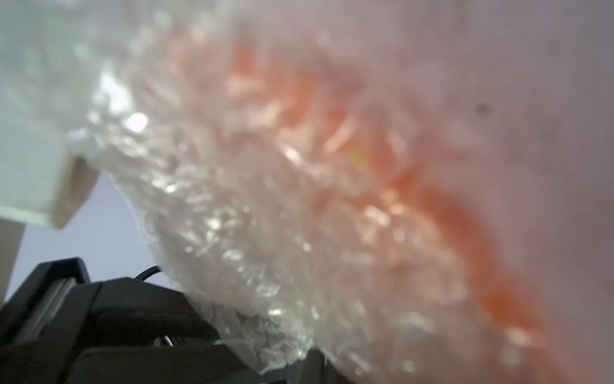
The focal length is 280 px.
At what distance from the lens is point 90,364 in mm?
73

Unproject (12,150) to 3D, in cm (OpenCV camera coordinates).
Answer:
(-6.3, -0.8, 6.4)

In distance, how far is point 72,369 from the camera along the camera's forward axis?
0.233 ft

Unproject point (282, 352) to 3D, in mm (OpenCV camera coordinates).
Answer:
(-9, 57, 102)

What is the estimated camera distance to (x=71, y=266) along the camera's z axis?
0.281 feet

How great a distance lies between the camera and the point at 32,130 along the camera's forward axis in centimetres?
6.8

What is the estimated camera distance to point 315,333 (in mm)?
89

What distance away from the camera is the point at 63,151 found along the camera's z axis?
0.231 feet

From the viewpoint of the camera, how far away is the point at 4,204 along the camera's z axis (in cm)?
6.7

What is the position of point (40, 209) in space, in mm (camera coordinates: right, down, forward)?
(-64, 4, 70)

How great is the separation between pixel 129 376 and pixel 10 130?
0.06 metres

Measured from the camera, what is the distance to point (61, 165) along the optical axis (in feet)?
0.23

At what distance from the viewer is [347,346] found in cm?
8.2
